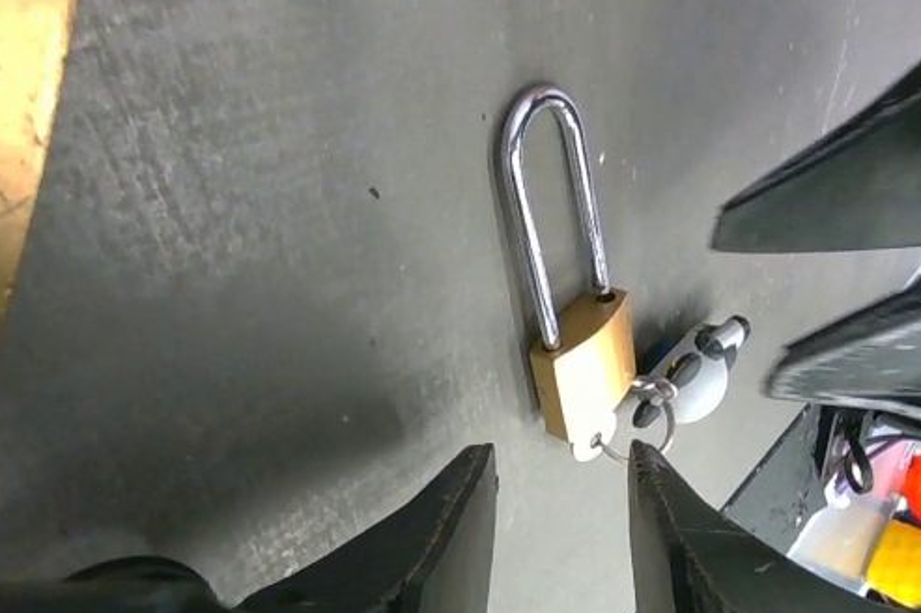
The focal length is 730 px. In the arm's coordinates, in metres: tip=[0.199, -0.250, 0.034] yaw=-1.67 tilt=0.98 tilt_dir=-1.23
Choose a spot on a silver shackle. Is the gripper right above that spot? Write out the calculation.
Silver shackle: pixel (538, 98)
Going straight down, the gripper lands at: (473, 424)
Offset right in the picture ≈ 0.019 m
Offset up in the picture ≈ 0.067 m
Picture right, in the arm's axes = (cos(yaw), sin(yaw)) = (cos(-1.67), sin(-1.67)) = (-0.099, -0.995)
Picture up, in the arm's axes = (-sin(yaw), cos(yaw)) = (0.995, -0.099)
Move = offset right × picture right + offset up × picture up = 0.019 × (-0.099, -0.995) + 0.067 × (0.995, -0.099) = (0.065, -0.026) m
Goal = tip + move = (0.199, -0.250) + (0.065, -0.026) = (0.264, -0.276) m
Distance to move = √(0.065² + (-0.026)²) = 0.070 m
Lined up (within 0.02 m)? 0.070 ≥ 0.02, so no
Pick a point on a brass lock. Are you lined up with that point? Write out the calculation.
Brass lock: pixel (580, 359)
Going straight down, the gripper lands at: (473, 424)
Offset right in the picture ≈ 0.023 m
Offset up in the picture ≈ 0.010 m
Picture right, in the arm's axes = (cos(yaw), sin(yaw)) = (cos(-1.67), sin(-1.67)) = (-0.099, -0.995)
Picture up, in the arm's axes = (-sin(yaw), cos(yaw)) = (0.995, -0.099)
Move = offset right × picture right + offset up × picture up = 0.023 × (-0.099, -0.995) + 0.010 × (0.995, -0.099) = (0.008, -0.024) m
Goal = tip + move = (0.199, -0.250) + (0.008, -0.024) = (0.207, -0.274) m
Distance to move = √(0.008² + (-0.024)²) = 0.025 m
Lined up (within 0.02 m)? 0.025 ≥ 0.02, so no
